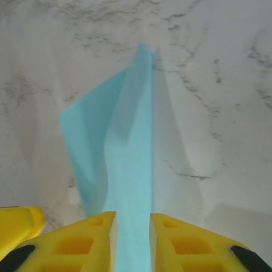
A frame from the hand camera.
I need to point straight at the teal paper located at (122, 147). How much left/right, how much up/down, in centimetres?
left by 0.8 cm, up by 0.5 cm

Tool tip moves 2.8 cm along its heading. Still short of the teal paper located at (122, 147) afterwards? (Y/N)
Y

